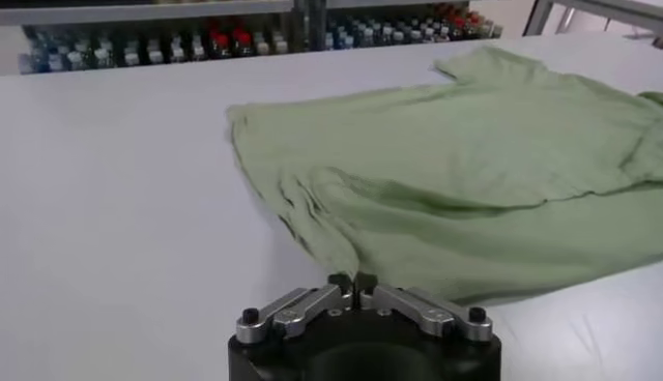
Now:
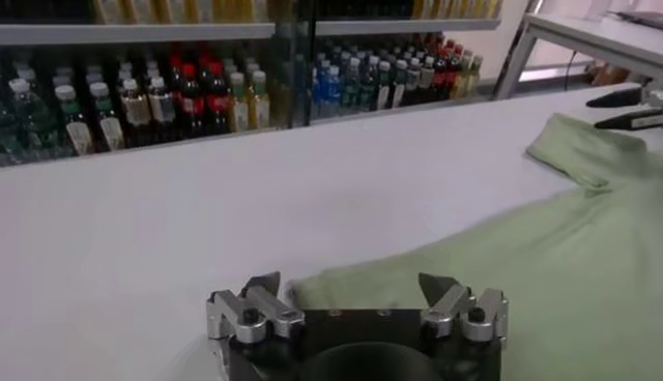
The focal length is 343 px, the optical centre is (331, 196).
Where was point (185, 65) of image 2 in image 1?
[220, 36]
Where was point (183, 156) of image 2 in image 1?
[182, 68]
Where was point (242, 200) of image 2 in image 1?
[209, 88]
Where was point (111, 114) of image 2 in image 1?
hidden
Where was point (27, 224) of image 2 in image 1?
[91, 92]
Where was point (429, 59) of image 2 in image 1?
[444, 29]
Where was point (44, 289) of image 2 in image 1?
[95, 114]
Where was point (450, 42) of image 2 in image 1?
[470, 14]
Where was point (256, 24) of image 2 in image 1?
[277, 0]
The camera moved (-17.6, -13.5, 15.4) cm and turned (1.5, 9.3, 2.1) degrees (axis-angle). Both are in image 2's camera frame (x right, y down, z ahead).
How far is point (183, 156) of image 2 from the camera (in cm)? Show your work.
Match in image 1: (182, 68)
Lens distortion: small
With the camera's turn undone = (182, 68) rotated by (-1.5, -9.3, -2.1) degrees = (107, 74)
Disparity in y = 74 - 156 = -82 px
Pixels from centre = 74 - 196 = -122 px
Depth = (focal length * move down - pixels from centre * move ahead) / disparity = (343 * (-13.5) - (-122) * 15.4) / (-82) = (-4630.5 - (-1878.8)) / (-82) = -2751.7 / (-82) = 33.6 cm
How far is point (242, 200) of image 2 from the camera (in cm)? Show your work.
Match in image 1: (209, 88)
Lens distortion: small
With the camera's turn undone = (209, 88) rotated by (-1.5, -9.3, -2.1) degrees = (139, 96)
Disparity in y = 96 - 200 = -104 px
Pixels from centre = 96 - 196 = -100 px
Depth = (focal length * move down - pixels from centre * move ahead) / disparity = (343 * (-13.5) - (-100) * 15.4) / (-104) = (-4630.5 - (-1540)) / (-104) = -3090.5 / (-104) = 29.7 cm
